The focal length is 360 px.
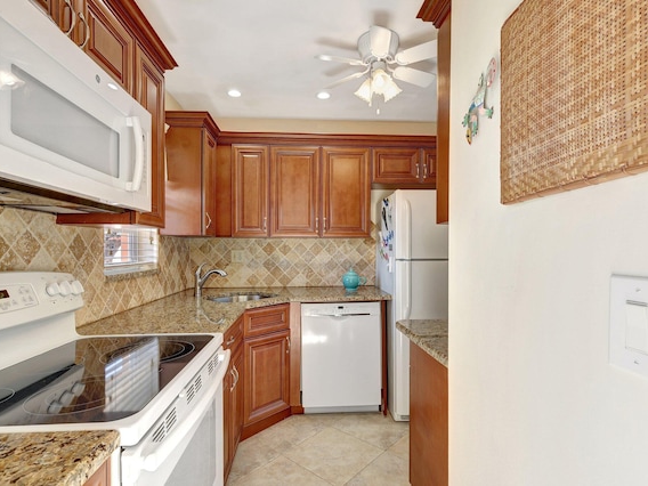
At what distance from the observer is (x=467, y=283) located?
1.06 m

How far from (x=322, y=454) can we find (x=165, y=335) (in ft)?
4.43

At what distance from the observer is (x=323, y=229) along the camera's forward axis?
120 inches

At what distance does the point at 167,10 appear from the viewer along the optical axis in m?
1.79

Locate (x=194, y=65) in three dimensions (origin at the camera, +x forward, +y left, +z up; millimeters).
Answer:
(2314, 833, 1141)

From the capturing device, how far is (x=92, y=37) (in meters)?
1.17

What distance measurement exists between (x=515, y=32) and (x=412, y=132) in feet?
8.92

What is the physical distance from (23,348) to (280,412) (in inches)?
72.8

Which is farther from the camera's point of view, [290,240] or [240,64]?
[290,240]

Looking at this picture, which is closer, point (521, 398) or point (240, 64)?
point (521, 398)

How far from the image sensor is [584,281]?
1.93ft

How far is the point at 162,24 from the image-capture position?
190 centimetres

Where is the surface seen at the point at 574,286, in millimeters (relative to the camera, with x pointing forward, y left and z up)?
(611, -424, -74)

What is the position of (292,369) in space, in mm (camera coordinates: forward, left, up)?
(2716, 237, -952)

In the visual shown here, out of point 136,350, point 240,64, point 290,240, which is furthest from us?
point 290,240

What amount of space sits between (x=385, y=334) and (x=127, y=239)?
195cm

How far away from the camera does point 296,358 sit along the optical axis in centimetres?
272

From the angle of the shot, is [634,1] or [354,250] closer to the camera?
[634,1]

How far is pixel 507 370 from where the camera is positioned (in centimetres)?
83

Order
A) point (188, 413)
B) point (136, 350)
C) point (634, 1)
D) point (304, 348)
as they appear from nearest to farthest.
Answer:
point (634, 1)
point (188, 413)
point (136, 350)
point (304, 348)

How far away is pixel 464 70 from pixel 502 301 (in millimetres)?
703

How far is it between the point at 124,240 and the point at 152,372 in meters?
1.34

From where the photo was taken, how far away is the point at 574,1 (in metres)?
0.59
